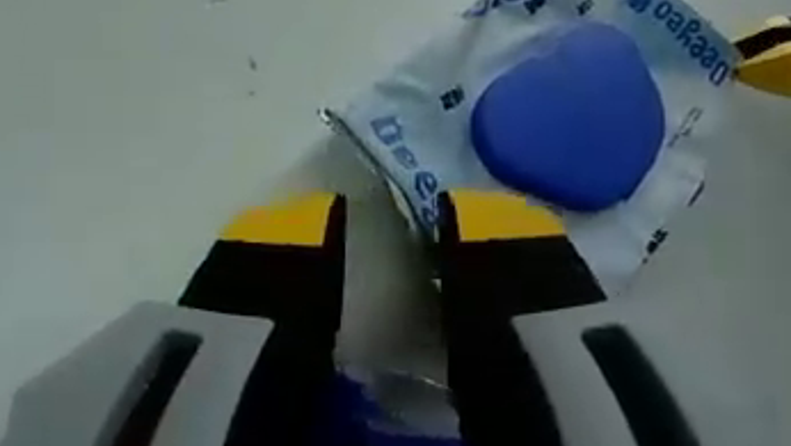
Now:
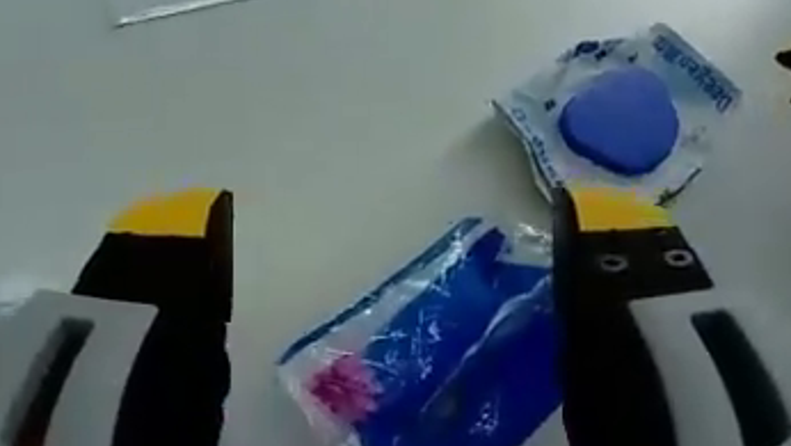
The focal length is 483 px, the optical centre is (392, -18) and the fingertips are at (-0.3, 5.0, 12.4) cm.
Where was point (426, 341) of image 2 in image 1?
out of view
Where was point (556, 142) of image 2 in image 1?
[463, 162]
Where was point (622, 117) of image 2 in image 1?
[577, 108]
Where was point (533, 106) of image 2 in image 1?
[421, 104]
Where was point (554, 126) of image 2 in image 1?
[460, 136]
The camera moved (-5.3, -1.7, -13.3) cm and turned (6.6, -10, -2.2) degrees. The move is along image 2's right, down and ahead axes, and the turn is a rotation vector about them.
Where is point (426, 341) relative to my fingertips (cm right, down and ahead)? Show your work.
Match in image 1: out of view, so can't triangulate
Depth by eye ≈ 16.5 cm
Right of the camera ≈ 1.4 cm
Down from the camera ≈ 15.5 cm
From the fingertips = (right, down, depth) - fingertips = (1.4, 15.5, 16.5) - (-0.3, 5.0, 12.4) = (1.7, 10.5, 4.1) cm
Between the fingers? no
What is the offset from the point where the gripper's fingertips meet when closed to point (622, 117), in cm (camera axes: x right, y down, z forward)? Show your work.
Match in image 1: (577, 108)
Lens distortion: too large to triangulate
Depth by eye ≈ 29.2 cm
Right of the camera ≈ 15.6 cm
Down from the camera ≈ 9.2 cm
From the fingertips = (right, down, depth) - fingertips = (15.6, 9.2, 29.2) - (-0.3, 5.0, 12.4) = (15.9, 4.2, 16.8) cm
Between the fingers? no
